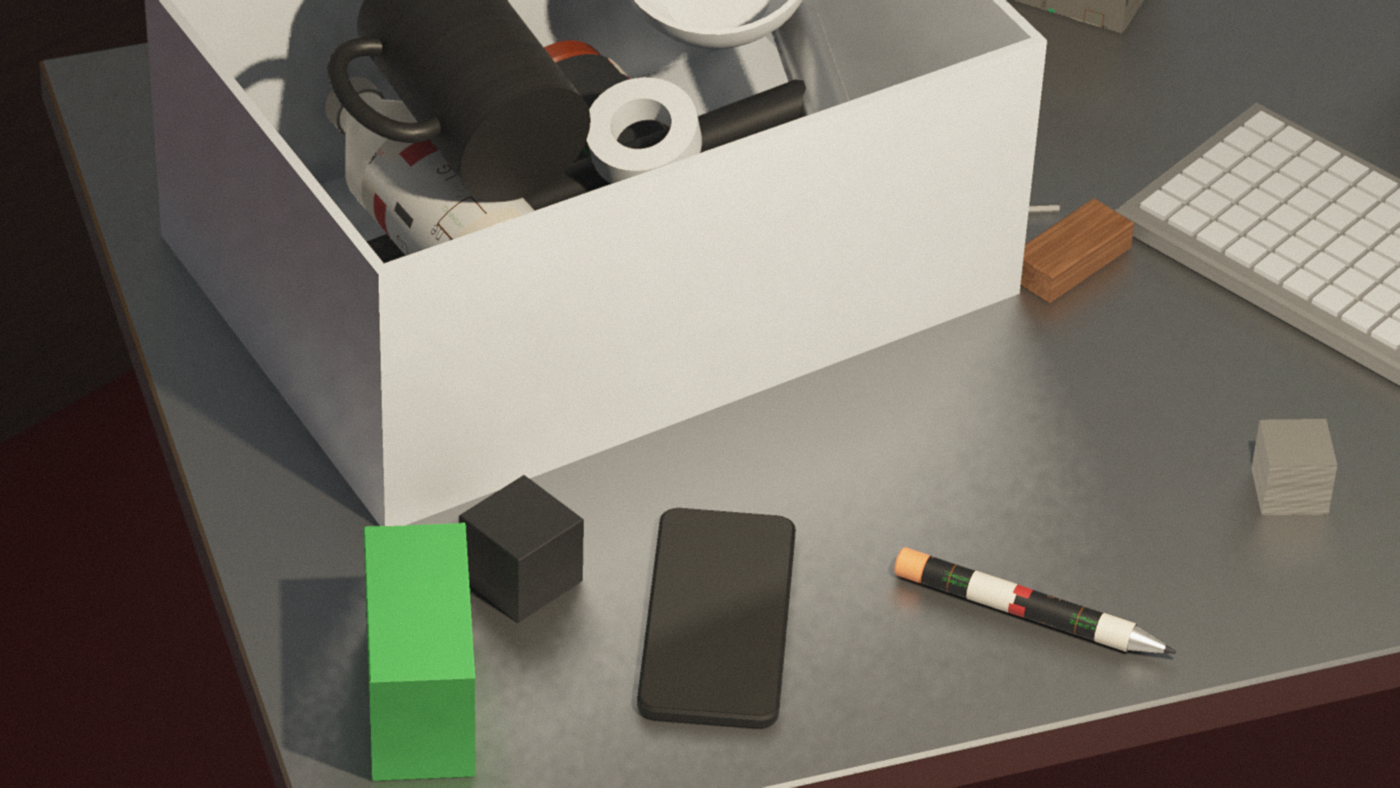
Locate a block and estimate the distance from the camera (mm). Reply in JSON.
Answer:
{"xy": [1074, 249], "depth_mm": 2269}

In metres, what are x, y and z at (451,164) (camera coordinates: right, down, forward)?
(-0.124, -0.114, 2.117)

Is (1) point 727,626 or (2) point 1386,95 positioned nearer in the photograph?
(1) point 727,626

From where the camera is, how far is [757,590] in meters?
2.087

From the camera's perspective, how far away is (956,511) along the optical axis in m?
2.145

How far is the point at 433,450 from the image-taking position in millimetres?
2102

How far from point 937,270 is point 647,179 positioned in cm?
22.1

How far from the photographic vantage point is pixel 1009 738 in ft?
6.671

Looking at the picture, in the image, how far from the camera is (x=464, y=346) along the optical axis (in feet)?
6.785

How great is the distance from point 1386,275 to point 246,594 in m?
0.637

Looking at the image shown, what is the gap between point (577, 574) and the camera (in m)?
2.093

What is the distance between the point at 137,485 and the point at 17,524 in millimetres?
102

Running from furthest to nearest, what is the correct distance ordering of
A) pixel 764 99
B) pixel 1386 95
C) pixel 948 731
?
pixel 1386 95 > pixel 764 99 > pixel 948 731

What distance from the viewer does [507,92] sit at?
2.093 m

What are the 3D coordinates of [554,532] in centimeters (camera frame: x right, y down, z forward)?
(-7.1, 6.7, 206.3)

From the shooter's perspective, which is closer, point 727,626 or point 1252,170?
point 727,626

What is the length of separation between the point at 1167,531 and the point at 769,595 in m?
0.210

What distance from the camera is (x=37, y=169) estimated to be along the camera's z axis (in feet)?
10.791
